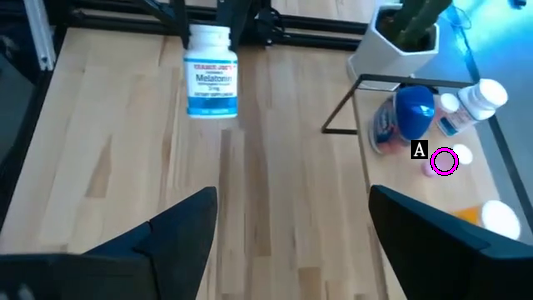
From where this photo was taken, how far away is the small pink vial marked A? Approximately 34.6 centimetres.
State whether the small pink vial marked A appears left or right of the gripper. Right.
